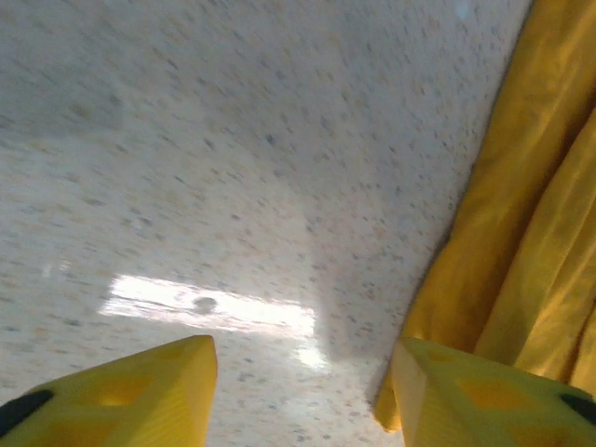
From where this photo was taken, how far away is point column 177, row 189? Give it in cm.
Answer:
Roughly 16.2 centimeters from the viewpoint.
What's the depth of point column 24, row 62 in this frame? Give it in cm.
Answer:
About 13.7 centimeters from the camera.
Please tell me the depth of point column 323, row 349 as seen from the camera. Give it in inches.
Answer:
Somewhere near 7.9 inches.
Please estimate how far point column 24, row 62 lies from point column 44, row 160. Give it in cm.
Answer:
Roughly 3.7 centimeters.
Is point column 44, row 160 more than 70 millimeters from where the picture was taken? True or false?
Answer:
True.
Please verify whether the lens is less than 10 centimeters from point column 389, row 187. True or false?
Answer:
False.
